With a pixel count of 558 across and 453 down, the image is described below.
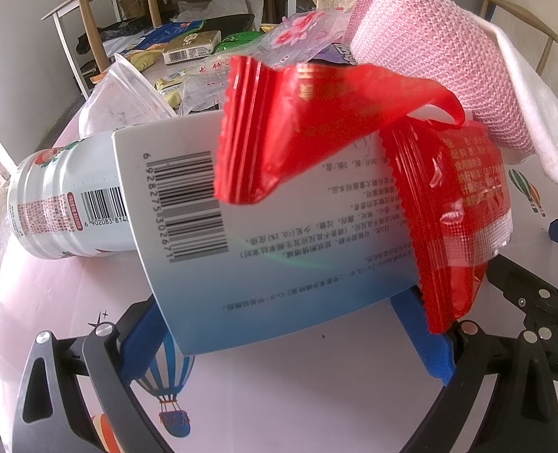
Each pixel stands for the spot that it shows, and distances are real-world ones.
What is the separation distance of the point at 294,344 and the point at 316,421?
0.178 ft

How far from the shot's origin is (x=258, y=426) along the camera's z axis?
0.119 meters

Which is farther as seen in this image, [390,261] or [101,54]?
[101,54]

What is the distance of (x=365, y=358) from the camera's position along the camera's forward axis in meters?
0.138

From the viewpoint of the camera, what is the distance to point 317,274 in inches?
3.17

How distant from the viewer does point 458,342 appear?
6.8 centimetres

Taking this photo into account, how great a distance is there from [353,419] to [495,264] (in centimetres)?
16.6

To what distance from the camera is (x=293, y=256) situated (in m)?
0.077

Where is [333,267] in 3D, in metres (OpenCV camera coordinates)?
(0.018, 0.014, 0.081)

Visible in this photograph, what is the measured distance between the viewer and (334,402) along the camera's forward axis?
12.4cm

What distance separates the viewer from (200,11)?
41.13 inches

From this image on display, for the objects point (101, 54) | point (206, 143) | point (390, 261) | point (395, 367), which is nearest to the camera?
point (206, 143)

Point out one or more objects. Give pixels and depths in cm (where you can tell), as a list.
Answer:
- clear plastic cup [121,97]
- white-and-blue barcoded box [286,250]: 7.6 cm
- printed can [68,208]
- pink table [286,398]: 12.9 cm
- pink mesh cloth [422,52]

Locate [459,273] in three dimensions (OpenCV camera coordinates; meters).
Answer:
(0.062, 0.018, 0.071)

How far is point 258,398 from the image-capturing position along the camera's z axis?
0.130 metres

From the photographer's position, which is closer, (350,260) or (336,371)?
(350,260)

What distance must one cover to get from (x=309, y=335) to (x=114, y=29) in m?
1.540

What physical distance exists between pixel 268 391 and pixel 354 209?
0.409 feet
